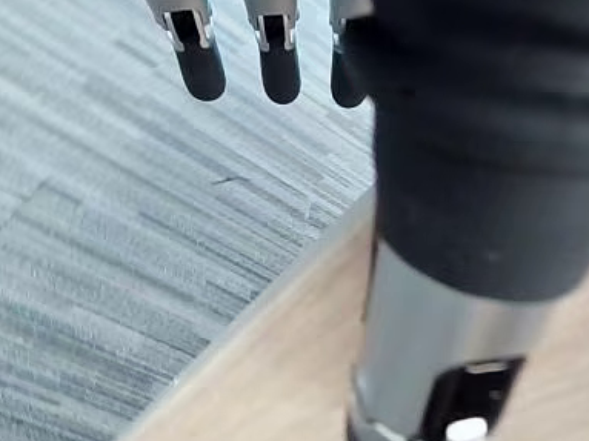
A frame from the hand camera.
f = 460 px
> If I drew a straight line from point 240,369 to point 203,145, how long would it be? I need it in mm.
Somewhere around 995 mm.
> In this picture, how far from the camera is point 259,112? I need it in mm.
It's 1239 mm away.
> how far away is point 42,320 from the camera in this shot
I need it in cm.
Its depth is about 69.3 cm.
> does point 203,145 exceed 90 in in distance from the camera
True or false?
False.
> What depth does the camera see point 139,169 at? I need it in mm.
925 mm.
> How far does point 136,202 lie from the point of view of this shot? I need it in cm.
Point 136,202 sits about 88.0 cm away.
